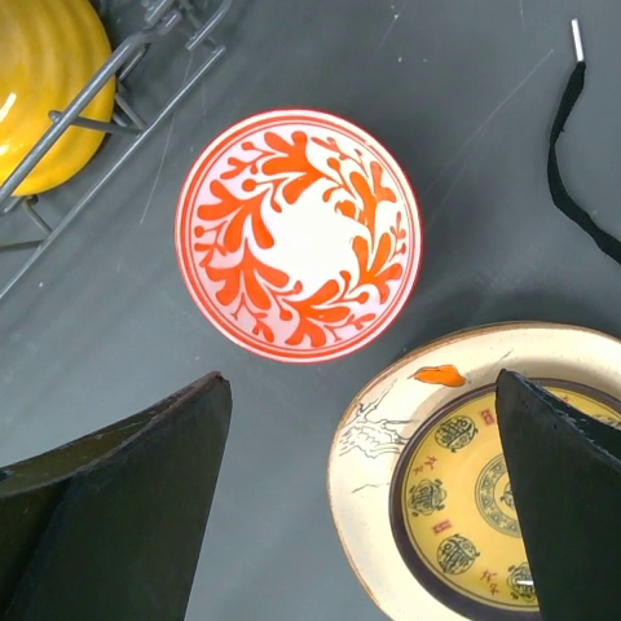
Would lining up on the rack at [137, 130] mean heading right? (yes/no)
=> no
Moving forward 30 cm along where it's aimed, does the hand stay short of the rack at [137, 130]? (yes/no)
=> no
